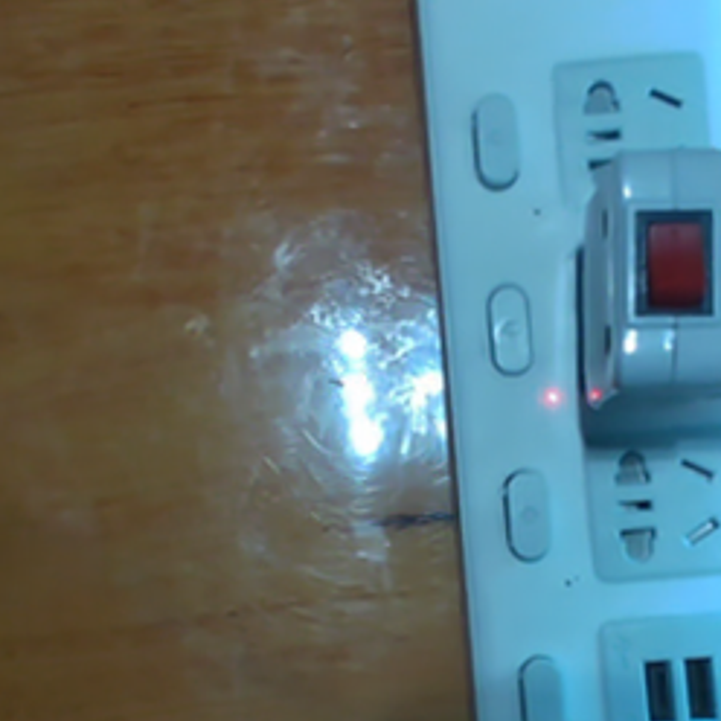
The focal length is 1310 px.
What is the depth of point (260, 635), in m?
0.327
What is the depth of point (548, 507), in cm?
29.5
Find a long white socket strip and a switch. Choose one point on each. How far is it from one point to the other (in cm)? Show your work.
Long white socket strip: pixel (629, 643), depth ≈ 29.4 cm
Switch: pixel (673, 236), depth ≈ 23.3 cm
Offset in the image plane ≈ 7.8 cm
Depth offset = 29.4 − 23.3 = 6.1 cm
Total distance = √(offset in the image plane² + depth offset²) = √(7.8² + 6.1²) = 9.9 cm
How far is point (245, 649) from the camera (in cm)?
32.7
